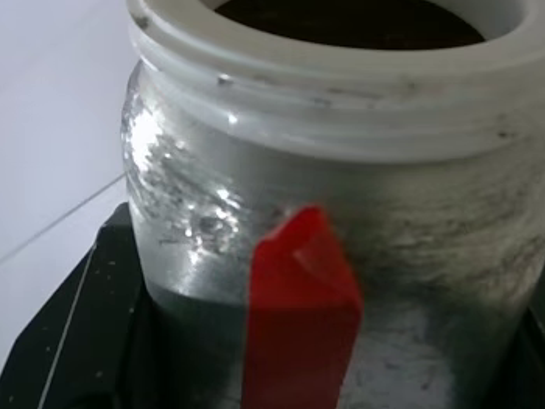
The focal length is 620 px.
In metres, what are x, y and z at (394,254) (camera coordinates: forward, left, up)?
(0.055, -0.011, -0.004)

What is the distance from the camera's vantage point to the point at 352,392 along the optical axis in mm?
63

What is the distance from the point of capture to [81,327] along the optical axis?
0.207 feet

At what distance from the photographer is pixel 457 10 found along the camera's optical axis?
0.209 feet

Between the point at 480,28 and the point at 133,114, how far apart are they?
3.7 centimetres

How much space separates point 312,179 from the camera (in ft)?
0.175

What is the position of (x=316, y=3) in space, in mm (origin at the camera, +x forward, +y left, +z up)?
(67, -5, 22)

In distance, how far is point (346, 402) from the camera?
2.50 inches

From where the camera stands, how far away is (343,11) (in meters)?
0.067

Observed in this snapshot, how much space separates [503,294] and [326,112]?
26 millimetres

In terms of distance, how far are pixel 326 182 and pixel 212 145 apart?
0.42 inches

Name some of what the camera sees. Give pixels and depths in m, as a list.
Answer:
- jar (351,237): 0.055 m

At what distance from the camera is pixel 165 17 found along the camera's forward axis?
0.054 m

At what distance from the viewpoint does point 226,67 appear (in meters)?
0.051
